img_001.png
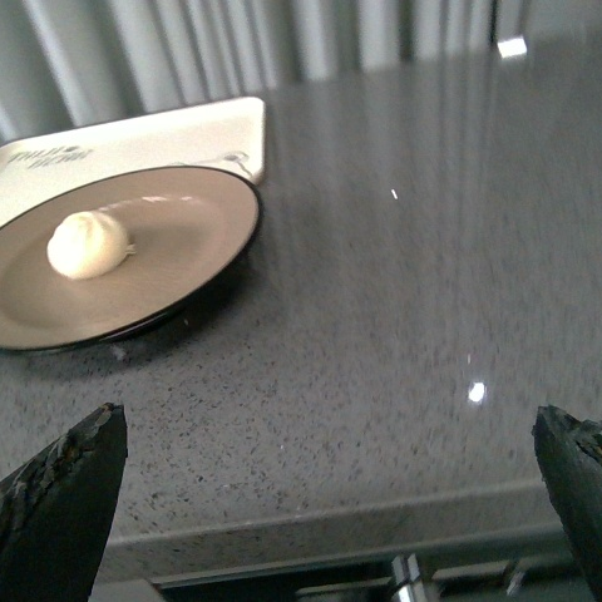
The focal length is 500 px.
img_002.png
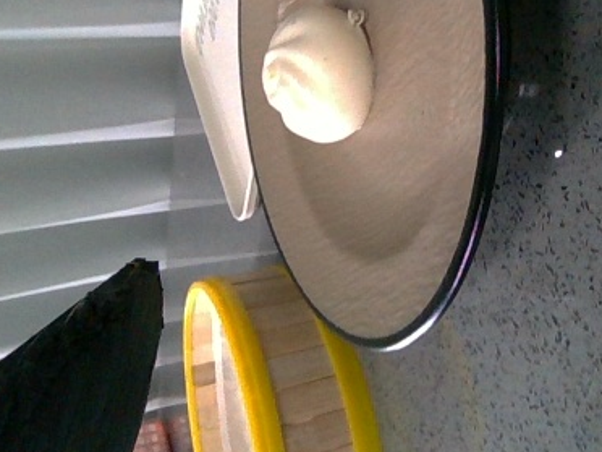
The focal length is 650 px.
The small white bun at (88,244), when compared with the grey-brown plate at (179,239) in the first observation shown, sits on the left.
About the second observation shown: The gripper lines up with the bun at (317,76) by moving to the left.
